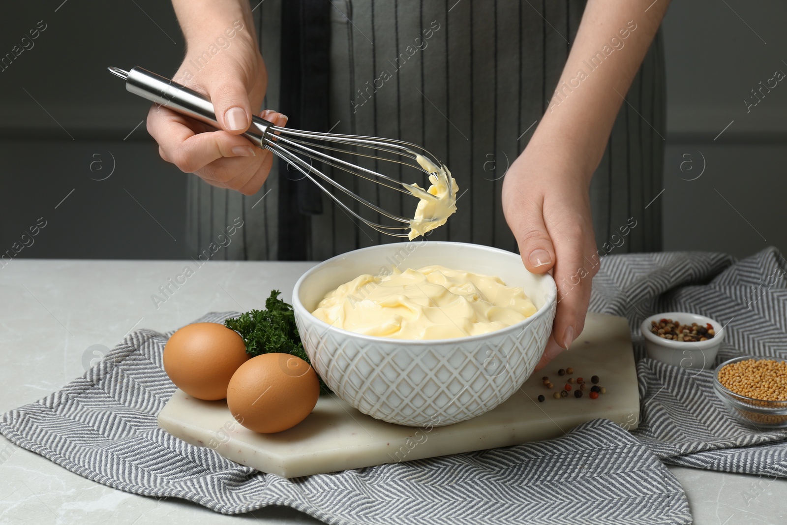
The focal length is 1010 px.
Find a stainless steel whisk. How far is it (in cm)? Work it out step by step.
Position in the image: (297, 145)
Edge pixels: (110, 72), (434, 197)
Size in the image = sqrt((434 - 110)^2 + (197 - 72)^2) = 347 px
Actual size ≈ 22.3 cm
Depth = focal length * actual size / size in the image = 1010 * 22.3 / 347 = 64.9 cm
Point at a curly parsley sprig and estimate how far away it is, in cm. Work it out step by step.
Position in the image: (271, 331)
Edge pixels: (246, 312), (330, 389)
Size in the image = sqrt((330 - 246)^2 + (389 - 312)^2) = 114 px
Actual size ≈ 7.8 cm
Depth = focal length * actual size / size in the image = 1010 * 7.8 / 114 = 69.1 cm
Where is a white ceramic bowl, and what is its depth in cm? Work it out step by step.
Position in the image: (432, 361)
Edge pixels: (302, 338), (545, 340)
Size in the image = sqrt((545 - 302)^2 + (340 - 338)^2) = 243 px
Actual size ≈ 14.5 cm
Depth = focal length * actual size / size in the image = 1010 * 14.5 / 243 = 60.3 cm
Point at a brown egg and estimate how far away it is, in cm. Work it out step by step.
Position in the image: (272, 392)
Edge pixels: (227, 405), (318, 379)
Size in the image = sqrt((318 - 227)^2 + (405 - 379)^2) = 95 px
Actual size ≈ 5.7 cm
Depth = focal length * actual size / size in the image = 1010 * 5.7 / 95 = 60.6 cm
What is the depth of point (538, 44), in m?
0.903
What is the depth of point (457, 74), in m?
0.910
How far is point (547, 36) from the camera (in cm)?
90.1
